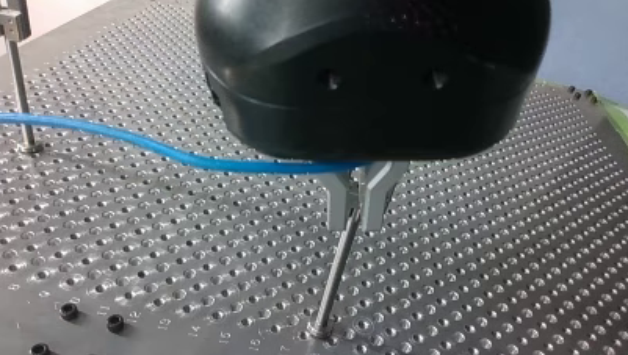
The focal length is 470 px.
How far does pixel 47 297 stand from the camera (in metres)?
0.307

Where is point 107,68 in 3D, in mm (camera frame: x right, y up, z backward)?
(-248, 131, -580)

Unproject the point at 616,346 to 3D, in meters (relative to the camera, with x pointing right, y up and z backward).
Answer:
(0.233, -0.130, -0.360)

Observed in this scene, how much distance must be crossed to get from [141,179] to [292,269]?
16.2cm

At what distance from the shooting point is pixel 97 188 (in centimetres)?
40.2

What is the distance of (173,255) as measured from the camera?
0.357 metres

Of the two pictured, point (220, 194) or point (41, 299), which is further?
point (220, 194)

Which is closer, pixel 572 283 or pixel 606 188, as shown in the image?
pixel 572 283

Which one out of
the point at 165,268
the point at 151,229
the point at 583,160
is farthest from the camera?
the point at 583,160

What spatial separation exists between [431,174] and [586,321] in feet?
0.675

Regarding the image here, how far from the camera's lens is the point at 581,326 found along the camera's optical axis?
37.2 centimetres

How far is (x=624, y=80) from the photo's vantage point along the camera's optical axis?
818 millimetres

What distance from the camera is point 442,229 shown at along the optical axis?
1.460ft

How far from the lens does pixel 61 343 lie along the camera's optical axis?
11.19 inches

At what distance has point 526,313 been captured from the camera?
0.378m

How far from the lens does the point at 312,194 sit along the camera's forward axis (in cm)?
45.2

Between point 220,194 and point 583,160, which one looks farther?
point 583,160

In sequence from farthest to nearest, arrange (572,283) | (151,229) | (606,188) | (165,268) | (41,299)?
(606,188)
(572,283)
(151,229)
(165,268)
(41,299)

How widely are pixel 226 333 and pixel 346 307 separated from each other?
9.0 centimetres

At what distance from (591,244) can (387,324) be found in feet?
0.838

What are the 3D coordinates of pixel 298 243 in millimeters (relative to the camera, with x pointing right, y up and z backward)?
(-13, -55, -393)

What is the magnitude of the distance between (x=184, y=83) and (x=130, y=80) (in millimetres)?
60

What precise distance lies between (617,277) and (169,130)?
1.485 feet
